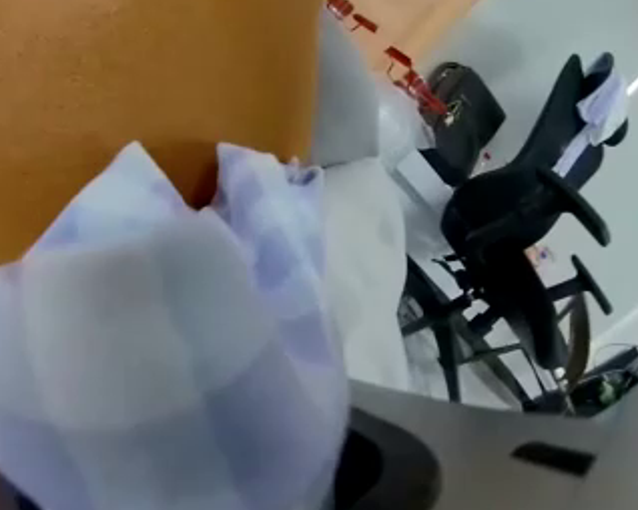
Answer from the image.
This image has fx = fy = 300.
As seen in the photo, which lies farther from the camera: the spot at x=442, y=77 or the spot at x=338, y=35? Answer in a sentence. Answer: Of the spot at x=442, y=77 and the spot at x=338, y=35, the more distant from the viewpoint is the spot at x=442, y=77.
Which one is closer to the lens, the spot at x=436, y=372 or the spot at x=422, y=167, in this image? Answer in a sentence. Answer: Of the spot at x=436, y=372 and the spot at x=422, y=167, the camera is closer to the spot at x=422, y=167.
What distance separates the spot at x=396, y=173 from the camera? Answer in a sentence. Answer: The spot at x=396, y=173 lies at roughly 43.0 inches from the camera.
